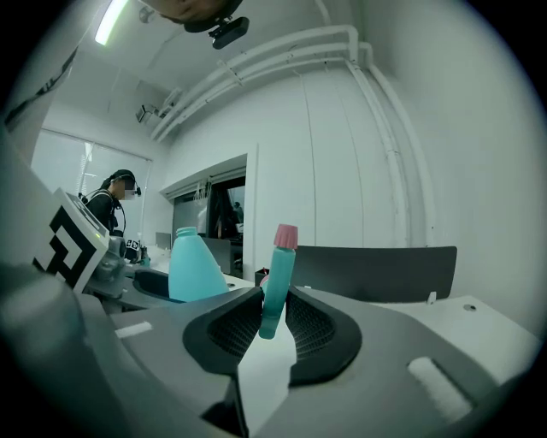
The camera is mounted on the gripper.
Is the spot at pixel (164,257) more distant from the camera than 50 cm? Yep.
How far from the camera would you say the spot at pixel (295,305) is (centimetres)? Just the number. 9.0
I want to know how far the spot at pixel (333,250) is from the camera. [centimetres] Just the number. 50.6
What's the depth of the spot at pixel (173,207) in this frame (centimetres)? Just the number. 212.9
What's the additional depth of the spot at pixel (179,159) compared with the spot at pixel (313,192) (centimetres)? Just the number. 80.4
